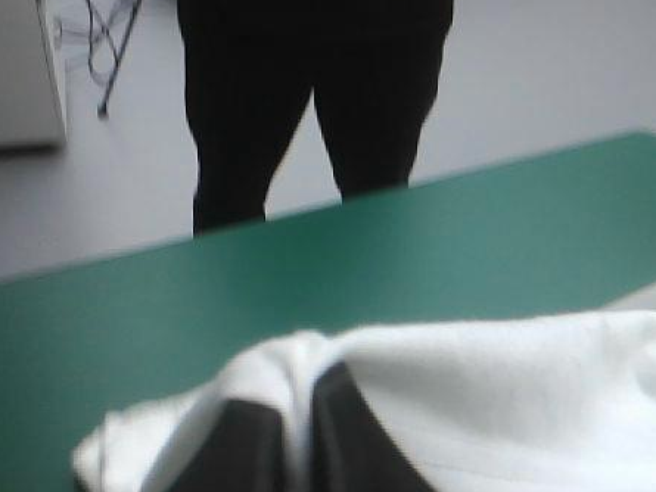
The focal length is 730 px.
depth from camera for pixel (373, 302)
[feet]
2.4 feet
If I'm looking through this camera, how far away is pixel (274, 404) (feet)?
0.3 feet
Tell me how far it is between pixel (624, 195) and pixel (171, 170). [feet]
4.6 feet
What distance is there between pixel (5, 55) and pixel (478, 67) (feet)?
4.9 feet
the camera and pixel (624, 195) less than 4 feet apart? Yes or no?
yes
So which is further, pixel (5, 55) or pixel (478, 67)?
pixel (478, 67)
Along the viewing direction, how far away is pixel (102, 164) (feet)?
6.7 feet
